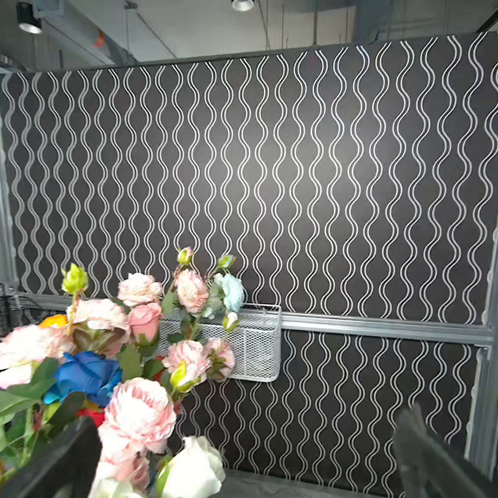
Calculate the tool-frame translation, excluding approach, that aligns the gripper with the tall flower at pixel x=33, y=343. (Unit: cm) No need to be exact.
Move 21 centimeters left and 12 centimeters down.

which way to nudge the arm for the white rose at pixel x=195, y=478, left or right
Left for the white rose at pixel x=195, y=478.

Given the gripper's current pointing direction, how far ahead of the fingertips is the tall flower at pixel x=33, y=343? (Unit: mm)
173 millimeters from the fingertips.

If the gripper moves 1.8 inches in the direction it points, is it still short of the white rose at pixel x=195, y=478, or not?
Yes.

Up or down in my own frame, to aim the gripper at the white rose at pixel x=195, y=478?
It's down.

